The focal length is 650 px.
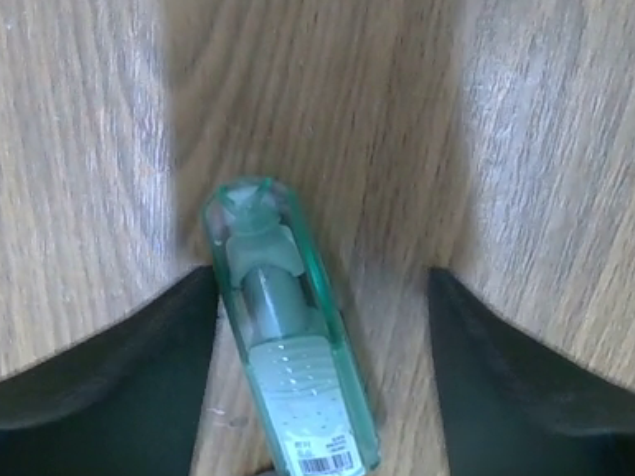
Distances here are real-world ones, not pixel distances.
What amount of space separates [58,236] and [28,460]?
92 mm

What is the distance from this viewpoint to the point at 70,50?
12.9cm

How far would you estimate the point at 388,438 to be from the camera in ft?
0.585

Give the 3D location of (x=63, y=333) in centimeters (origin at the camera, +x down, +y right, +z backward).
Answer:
(2.4, -6.3, -16.4)

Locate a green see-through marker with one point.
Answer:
(287, 341)

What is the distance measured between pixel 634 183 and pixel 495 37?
0.046 m

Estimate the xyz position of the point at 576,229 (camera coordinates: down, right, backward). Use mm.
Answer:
(-2, 59, -144)

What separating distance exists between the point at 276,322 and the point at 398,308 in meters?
0.031

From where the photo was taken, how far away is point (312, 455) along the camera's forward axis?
0.162 meters

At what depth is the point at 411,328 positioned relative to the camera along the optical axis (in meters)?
0.159

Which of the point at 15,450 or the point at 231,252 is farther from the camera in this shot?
the point at 231,252

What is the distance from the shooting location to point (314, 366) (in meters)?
0.149

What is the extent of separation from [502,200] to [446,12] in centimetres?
4.3

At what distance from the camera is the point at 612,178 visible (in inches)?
5.41

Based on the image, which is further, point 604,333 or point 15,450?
point 604,333

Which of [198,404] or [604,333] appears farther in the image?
[604,333]

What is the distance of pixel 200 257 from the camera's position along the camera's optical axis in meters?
0.152

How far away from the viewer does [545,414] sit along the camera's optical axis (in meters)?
0.068
